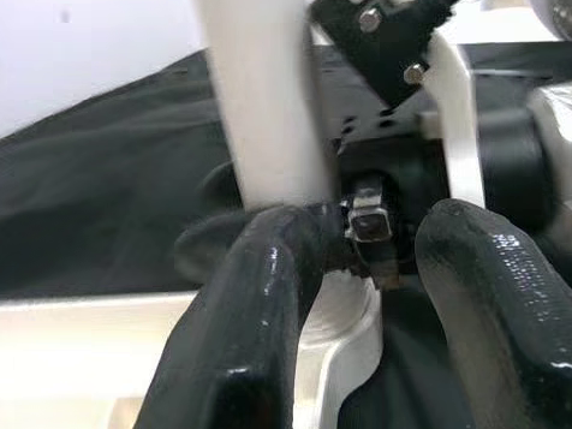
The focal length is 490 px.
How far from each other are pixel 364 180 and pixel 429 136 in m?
0.026

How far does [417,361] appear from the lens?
0.228 metres

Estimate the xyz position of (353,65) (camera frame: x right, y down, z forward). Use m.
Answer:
(0.021, -0.046, 0.150)

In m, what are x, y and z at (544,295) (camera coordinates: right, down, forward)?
(0.033, 0.010, 0.061)

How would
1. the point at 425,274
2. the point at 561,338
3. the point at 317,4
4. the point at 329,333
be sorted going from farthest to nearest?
the point at 329,333
the point at 317,4
the point at 425,274
the point at 561,338

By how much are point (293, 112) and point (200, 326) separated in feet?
0.349

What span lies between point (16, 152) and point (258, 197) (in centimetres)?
40.1

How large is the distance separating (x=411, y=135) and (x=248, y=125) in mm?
55

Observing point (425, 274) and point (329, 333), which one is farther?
point (329, 333)

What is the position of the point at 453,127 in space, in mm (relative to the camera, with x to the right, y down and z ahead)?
(53, -28, 151)

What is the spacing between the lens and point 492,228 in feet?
0.241

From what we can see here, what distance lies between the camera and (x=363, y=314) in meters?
0.210

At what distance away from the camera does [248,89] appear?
15.6 centimetres

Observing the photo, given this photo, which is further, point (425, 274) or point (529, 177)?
point (529, 177)

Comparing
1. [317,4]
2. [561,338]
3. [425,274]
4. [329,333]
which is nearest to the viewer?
[561,338]

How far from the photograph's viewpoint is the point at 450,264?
0.263ft

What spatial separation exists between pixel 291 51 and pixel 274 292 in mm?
103

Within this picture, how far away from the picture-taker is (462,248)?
0.075 meters

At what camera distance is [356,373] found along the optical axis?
0.705 feet

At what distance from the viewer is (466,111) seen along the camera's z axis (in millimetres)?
150

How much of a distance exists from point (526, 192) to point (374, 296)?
3.26 inches

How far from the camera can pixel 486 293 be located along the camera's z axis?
65mm
